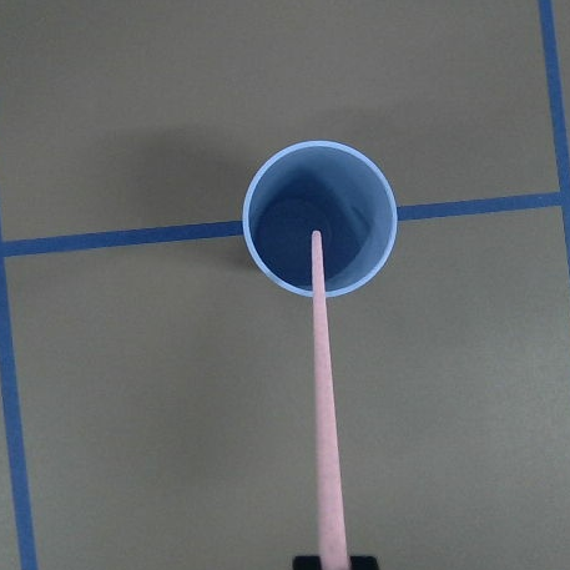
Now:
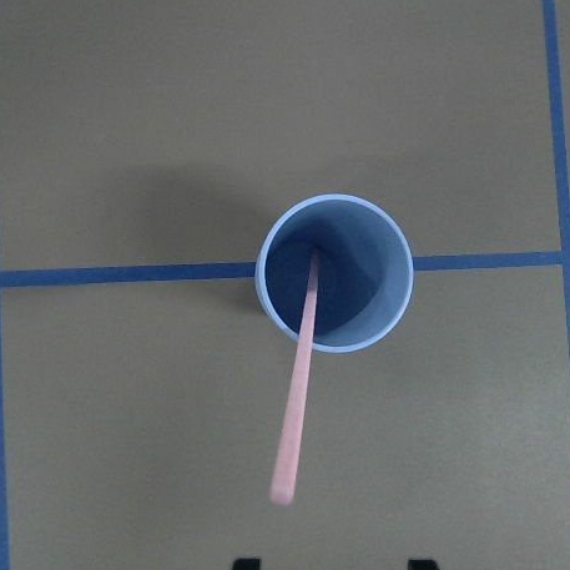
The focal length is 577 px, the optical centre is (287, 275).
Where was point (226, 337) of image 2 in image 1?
[225, 294]
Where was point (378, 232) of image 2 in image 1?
[362, 177]
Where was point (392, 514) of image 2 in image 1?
[398, 459]
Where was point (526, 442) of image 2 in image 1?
[531, 384]
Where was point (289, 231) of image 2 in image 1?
[278, 184]
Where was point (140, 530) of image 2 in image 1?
[153, 483]
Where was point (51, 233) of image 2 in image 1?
[50, 202]
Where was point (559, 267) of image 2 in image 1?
[558, 208]
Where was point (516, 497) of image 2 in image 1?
[523, 438]
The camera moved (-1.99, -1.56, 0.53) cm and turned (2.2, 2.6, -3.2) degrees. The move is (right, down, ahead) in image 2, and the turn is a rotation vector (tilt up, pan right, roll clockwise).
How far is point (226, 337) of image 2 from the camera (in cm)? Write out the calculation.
In image 1: (225, 294)
Lens distortion: small
Without the rotation = (225, 294) rotated by (-2.2, -2.6, 3.2) degrees = (197, 312)
Disparity in x = 197 − 226 = -29 px
Pixels from centre = 197 − 287 = -90 px
Depth = (focal length × move right − pixels from centre × move ahead) / disparity = (577 × (-1.99) − (-90) × 0.53) / (-29) = (-1148.23 − (-47.7)) / (-29) = -1100.53 / (-29) = 37.9 cm
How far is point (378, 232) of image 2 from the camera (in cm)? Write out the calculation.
In image 1: (362, 177)
Lens distortion: small
Without the rotation = (362, 177) rotated by (-2.2, -2.6, 3.2) degrees = (340, 204)
Disparity in x = 340 − 378 = -38 px
Pixels from centre = 340 − 287 = 53 px
Depth = (focal length × move right − pixels from centre × move ahead) / disparity = (577 × (-1.99) − 53 × 0.53) / (-38) = (-1148.23 − 28.09) / (-38) = -1176.32 / (-38) = 31.0 cm
